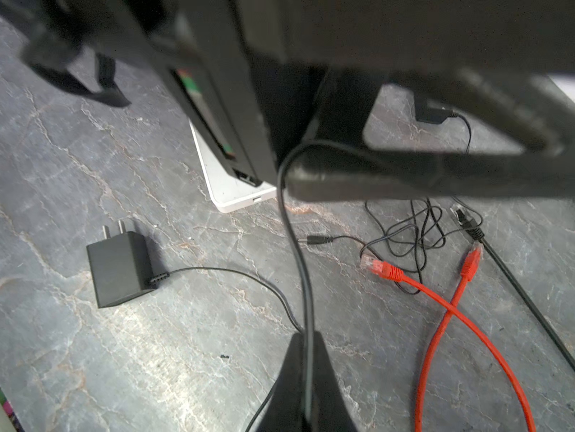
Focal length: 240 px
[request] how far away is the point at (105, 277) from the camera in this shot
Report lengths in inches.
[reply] 8.0 inches
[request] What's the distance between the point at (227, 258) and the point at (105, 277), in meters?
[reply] 0.094 meters
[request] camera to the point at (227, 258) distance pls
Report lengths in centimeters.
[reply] 23.9 centimeters
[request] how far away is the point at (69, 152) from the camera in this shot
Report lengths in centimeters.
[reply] 25.2 centimeters
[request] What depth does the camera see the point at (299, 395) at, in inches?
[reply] 2.6 inches
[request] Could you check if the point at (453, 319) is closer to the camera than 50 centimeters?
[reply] Yep
